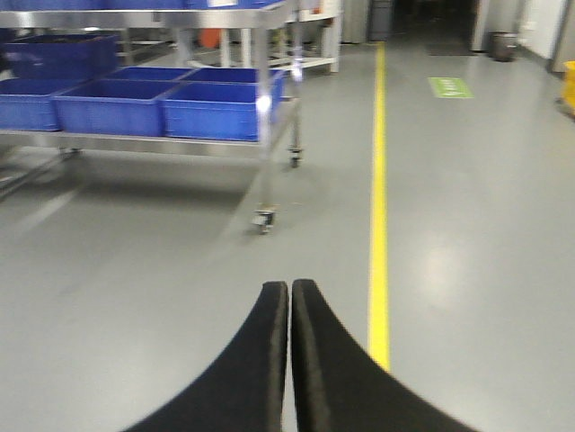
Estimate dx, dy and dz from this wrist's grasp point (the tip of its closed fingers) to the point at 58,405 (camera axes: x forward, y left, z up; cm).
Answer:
(105.7, 60.1, -50.5)

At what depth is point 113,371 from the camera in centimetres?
128.0

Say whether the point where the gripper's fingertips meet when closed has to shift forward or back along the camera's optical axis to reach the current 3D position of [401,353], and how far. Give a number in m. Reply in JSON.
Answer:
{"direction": "forward", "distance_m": 1.193}

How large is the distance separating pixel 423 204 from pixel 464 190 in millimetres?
281

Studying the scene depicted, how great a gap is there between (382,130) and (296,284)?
121.75 inches

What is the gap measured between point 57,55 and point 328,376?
261.8 centimetres

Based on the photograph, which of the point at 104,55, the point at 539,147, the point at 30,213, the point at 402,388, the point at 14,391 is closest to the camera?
the point at 402,388

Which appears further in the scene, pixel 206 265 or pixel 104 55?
pixel 104 55

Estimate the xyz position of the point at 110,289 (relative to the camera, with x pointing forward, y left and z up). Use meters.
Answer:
(1.617, 0.639, -0.317)

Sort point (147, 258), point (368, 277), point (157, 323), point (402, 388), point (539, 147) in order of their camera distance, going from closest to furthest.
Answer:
point (402, 388) < point (157, 323) < point (368, 277) < point (147, 258) < point (539, 147)

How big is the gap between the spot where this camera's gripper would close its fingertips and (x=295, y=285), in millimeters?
7

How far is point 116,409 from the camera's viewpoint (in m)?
1.166

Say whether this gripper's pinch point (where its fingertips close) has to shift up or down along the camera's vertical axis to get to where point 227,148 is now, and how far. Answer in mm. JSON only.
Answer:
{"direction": "up", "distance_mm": 250}

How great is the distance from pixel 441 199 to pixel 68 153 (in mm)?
2204

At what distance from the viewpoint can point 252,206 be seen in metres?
2.162

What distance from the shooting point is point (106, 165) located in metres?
2.636

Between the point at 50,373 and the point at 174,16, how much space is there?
1233 mm

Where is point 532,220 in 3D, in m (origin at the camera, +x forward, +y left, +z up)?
(1.990, -1.082, -0.082)

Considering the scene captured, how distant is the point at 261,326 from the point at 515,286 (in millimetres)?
1718

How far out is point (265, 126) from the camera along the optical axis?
1764 millimetres

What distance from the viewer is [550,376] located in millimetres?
1227

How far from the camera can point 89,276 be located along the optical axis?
1684mm

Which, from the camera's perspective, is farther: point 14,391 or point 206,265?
point 206,265

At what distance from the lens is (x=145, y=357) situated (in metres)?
1.326

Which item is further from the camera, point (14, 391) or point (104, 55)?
point (104, 55)

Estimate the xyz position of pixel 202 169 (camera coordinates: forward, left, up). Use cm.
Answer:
(256.2, 49.0, 18.3)

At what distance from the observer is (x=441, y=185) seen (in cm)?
231.4
